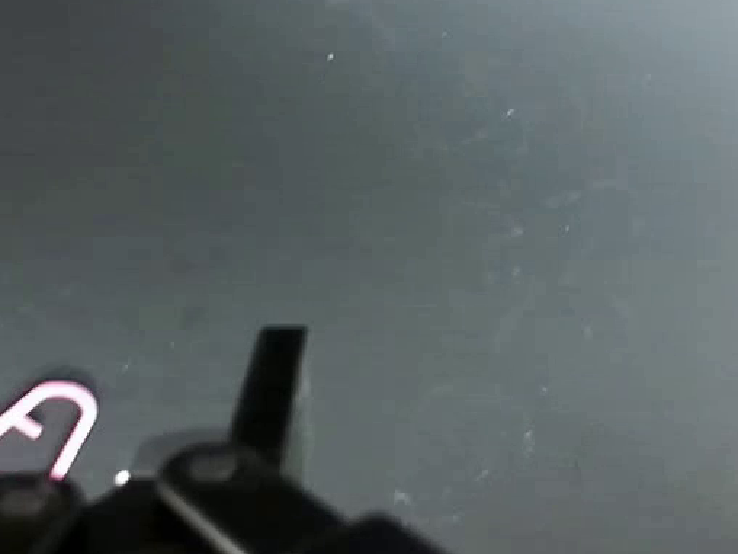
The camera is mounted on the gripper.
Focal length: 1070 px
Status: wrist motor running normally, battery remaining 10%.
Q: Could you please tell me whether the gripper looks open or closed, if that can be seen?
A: It isn't clear from this view, as only part of the dark gripper is visible.
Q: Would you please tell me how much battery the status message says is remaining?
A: 10% remaining
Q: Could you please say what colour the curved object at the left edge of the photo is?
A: The curved object is pale pink.
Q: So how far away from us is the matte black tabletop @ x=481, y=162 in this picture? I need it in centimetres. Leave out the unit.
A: 56.3
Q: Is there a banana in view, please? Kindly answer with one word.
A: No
